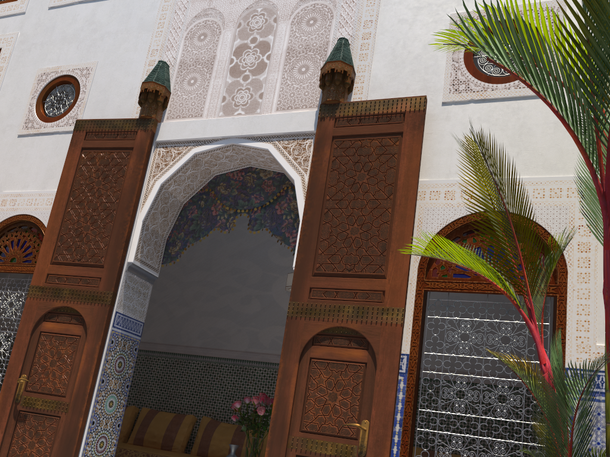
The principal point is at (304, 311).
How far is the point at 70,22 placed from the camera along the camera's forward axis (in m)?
3.86

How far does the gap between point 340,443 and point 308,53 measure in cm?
223

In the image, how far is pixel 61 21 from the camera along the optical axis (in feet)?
12.8

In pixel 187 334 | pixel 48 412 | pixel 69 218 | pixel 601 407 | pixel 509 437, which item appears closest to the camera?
pixel 601 407

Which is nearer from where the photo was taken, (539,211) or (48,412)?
(539,211)

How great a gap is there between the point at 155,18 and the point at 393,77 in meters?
1.83

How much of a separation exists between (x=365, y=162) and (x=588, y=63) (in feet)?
4.52

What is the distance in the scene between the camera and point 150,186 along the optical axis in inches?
125

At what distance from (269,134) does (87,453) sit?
2.05 metres

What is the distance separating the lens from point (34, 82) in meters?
3.80

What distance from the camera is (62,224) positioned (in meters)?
3.19

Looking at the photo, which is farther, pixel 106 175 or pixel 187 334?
pixel 187 334

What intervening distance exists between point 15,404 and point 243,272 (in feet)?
9.53

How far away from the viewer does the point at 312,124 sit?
2.90 m

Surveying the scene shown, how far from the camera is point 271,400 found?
3663 mm

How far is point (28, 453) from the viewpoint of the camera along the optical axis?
2.84m

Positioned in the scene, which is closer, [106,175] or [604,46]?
[604,46]

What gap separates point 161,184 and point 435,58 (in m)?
1.71

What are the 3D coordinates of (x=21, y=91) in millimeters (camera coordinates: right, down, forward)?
(-2083, -1613, 3829)

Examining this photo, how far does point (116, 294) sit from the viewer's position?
300 centimetres

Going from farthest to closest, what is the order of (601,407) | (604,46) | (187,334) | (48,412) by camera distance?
(187,334), (48,412), (601,407), (604,46)

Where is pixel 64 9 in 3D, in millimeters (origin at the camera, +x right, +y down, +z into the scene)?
(-1815, -2269, 3929)

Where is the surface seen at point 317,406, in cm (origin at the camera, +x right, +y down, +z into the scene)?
(6, 44, 243)
